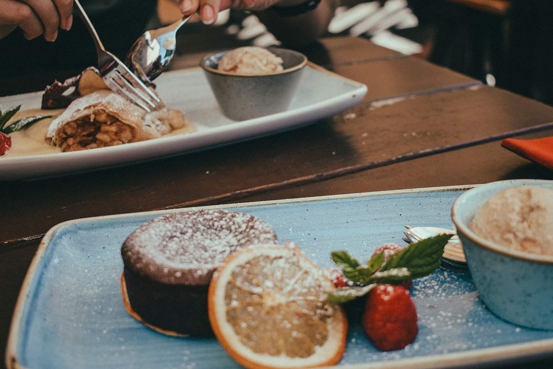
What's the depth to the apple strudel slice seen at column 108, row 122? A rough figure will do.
18 in
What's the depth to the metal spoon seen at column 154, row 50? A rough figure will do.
21 in
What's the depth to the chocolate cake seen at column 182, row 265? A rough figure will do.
13 in
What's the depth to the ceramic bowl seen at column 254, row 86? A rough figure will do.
20 in
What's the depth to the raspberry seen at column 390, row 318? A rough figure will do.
12 in
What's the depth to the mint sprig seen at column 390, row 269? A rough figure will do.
13 in
